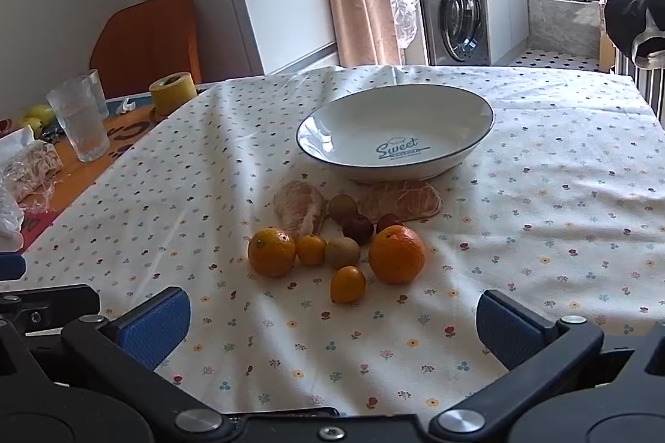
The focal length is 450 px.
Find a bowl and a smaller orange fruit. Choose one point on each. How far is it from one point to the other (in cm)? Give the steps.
Bowl: at (409, 130), depth ≈ 50.2 cm
Smaller orange fruit: at (269, 247), depth ≈ 34.2 cm
Difference across the image ≈ 17.5 cm
Depth difference = 50.2 - 34.2 = 16.0 cm
Distance = √(difference across the image² + depth difference²) = √(17.5² + 16.0²) = 23.7 cm
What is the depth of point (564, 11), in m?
2.449
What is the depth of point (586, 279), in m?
0.285
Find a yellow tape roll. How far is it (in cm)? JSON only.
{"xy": [169, 92], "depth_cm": 72.4}
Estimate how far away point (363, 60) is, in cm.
147.9
